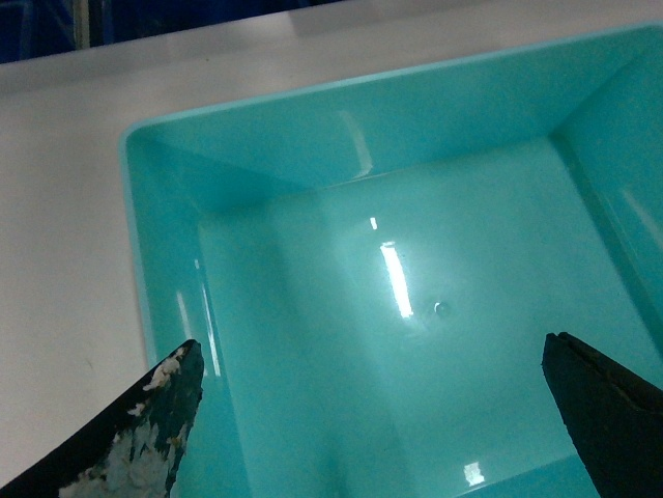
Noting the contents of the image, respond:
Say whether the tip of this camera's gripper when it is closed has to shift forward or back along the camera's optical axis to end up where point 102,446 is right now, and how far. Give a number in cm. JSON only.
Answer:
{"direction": "back", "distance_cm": 3.5}

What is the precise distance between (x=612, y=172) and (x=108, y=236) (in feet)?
1.184

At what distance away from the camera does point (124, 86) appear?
33.7 cm

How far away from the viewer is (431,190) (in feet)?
1.002

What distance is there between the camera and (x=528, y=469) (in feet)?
0.815

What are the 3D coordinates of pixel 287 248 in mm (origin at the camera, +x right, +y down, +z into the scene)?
(-37, -7, 285)

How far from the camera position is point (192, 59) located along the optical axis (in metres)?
0.346

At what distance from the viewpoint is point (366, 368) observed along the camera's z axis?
26.3 centimetres

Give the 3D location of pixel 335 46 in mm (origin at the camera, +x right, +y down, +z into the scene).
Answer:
(-6, -177, 348)

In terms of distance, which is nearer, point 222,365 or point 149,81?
point 222,365

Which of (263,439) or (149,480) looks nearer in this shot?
(149,480)

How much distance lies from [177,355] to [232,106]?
0.486 feet

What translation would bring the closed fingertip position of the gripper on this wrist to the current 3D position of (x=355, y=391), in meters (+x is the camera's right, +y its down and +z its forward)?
(0.000, 0.060, 0.158)

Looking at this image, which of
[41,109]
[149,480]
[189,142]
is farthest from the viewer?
[41,109]

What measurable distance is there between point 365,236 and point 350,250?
0.015 meters

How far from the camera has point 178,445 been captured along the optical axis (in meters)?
0.086

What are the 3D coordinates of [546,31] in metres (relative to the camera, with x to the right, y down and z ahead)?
(0.179, -0.199, 0.365)

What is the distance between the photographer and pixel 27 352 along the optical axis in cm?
26.2

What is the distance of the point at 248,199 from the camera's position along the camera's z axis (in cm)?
28.5

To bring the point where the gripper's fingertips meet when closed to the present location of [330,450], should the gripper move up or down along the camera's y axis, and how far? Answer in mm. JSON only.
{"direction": "down", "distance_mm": 91}

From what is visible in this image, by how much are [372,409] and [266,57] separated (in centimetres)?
28.4

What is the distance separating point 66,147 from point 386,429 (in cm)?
30.7

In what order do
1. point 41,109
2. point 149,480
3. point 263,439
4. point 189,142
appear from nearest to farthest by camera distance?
point 149,480 < point 189,142 < point 263,439 < point 41,109

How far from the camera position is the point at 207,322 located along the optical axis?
26.2 cm

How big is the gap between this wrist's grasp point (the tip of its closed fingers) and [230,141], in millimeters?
167

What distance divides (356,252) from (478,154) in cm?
12.4
